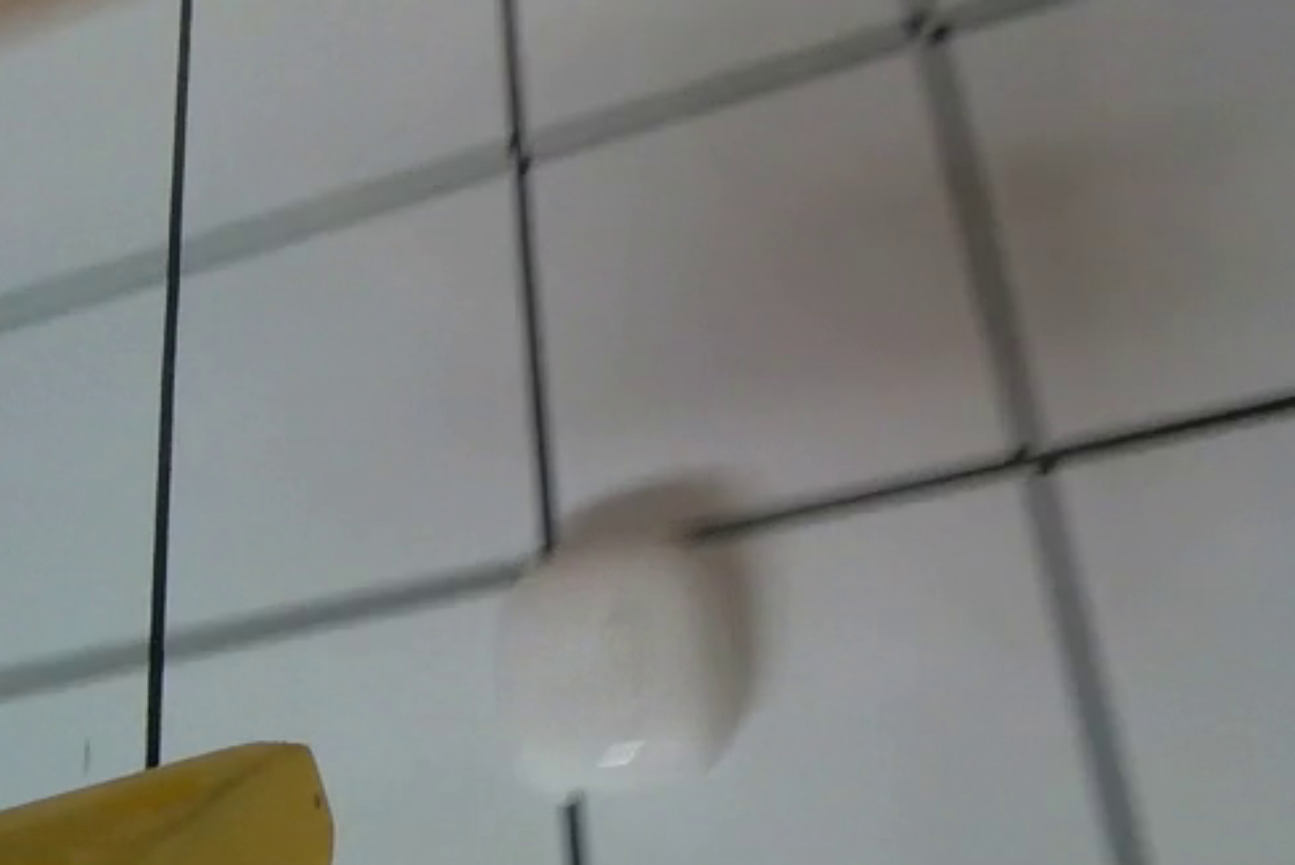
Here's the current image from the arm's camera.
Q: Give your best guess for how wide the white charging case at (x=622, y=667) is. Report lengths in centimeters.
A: Best guess: 4.5 cm.
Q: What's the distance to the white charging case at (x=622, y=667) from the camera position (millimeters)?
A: 195 mm, roughly.
